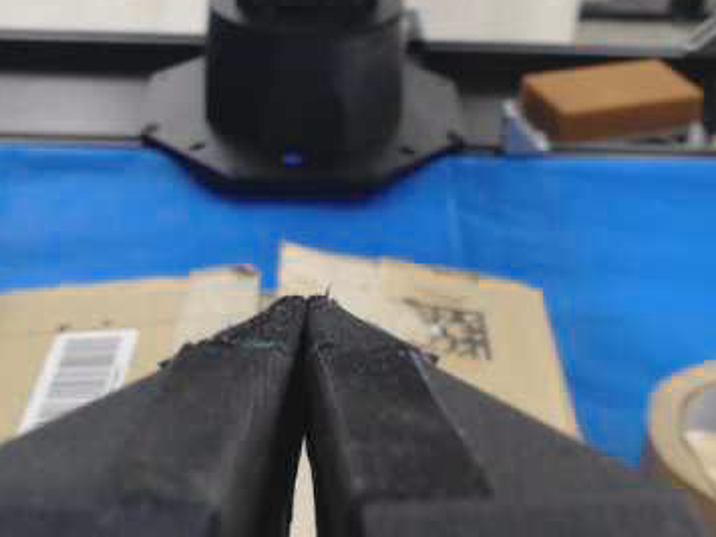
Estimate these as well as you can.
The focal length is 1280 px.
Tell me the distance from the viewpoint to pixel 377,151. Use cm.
About 76.2cm.
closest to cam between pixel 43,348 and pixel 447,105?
Pixel 43,348 is closer to the camera.
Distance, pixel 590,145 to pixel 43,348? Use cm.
48.2cm
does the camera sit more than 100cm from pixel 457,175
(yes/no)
No.
